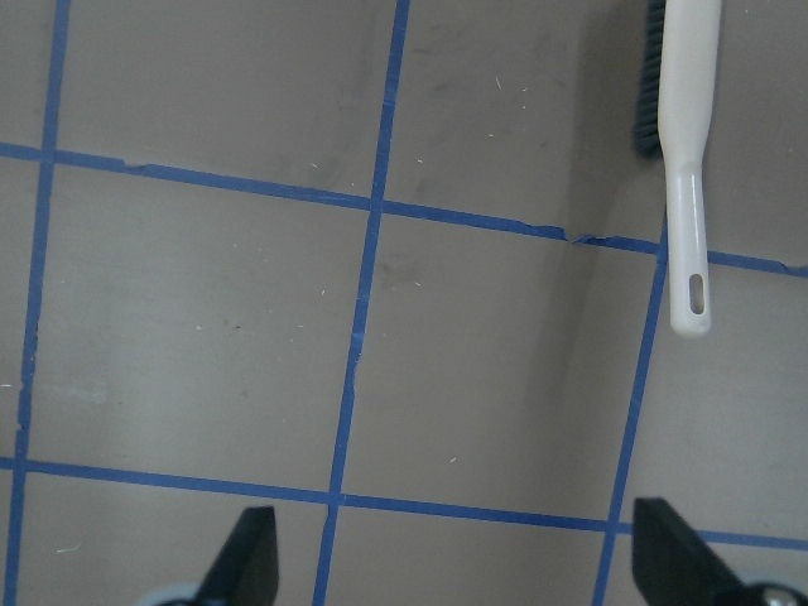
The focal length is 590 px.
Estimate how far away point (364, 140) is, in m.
0.447
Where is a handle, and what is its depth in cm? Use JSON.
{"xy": [688, 277], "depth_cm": 39.4}
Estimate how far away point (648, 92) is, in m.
0.460
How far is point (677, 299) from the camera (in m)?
0.393
